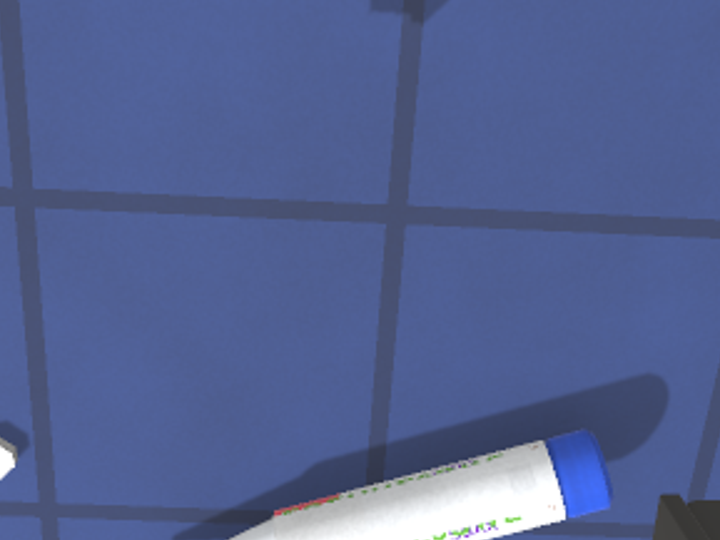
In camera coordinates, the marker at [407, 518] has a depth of 7 inches.
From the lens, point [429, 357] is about 7 inches away.
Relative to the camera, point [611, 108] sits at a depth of 6 inches.
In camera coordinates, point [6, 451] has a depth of 7 inches.
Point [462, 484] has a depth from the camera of 7 inches.
